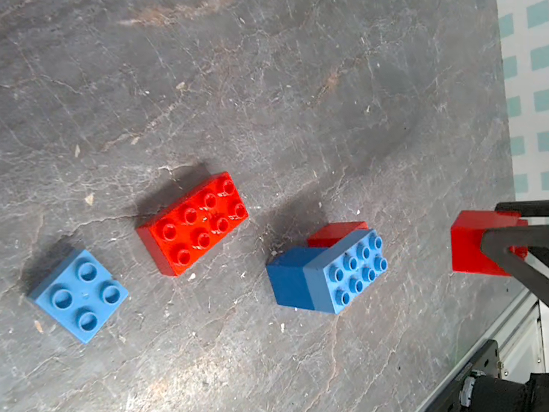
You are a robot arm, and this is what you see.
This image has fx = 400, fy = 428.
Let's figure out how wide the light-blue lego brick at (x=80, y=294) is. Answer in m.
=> 0.033m
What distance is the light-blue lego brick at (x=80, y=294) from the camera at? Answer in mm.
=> 195mm
